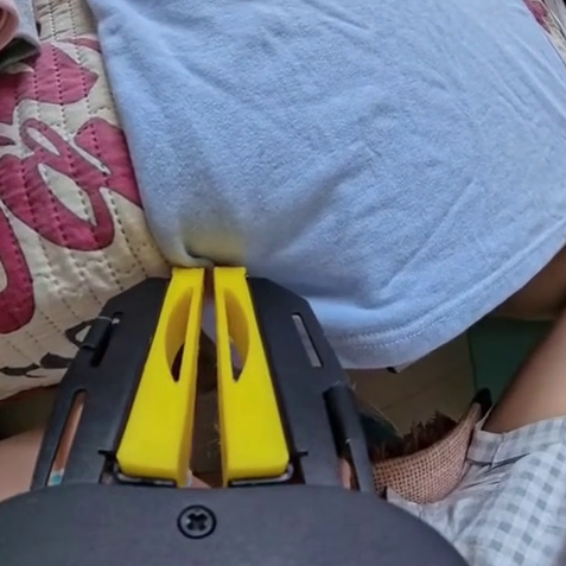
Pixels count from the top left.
- depth of the spot at <53, 310>
[metres] Tell me briefly.
- About 0.141 metres from the camera.
- depth of the spot at <267, 395>
[metres] Tell me briefly.
- About 0.078 metres from the camera.
- depth of the spot at <38, 99>
[metres] Tell me briefly.
- About 0.136 metres from the camera.
- depth of the spot at <245, 37>
[metres] Tell me briefly.
- About 0.165 metres from the camera.
- depth of the spot at <62, 318>
[metres] Tell me briefly.
- About 0.146 metres from the camera.
- depth of the spot at <383, 165>
[metres] Tell me briefly.
- About 0.188 metres from the camera.
- How far does the camera sit from the spot at <469, 383> in metres? Tell me briefly.
- The depth is 0.918 metres.
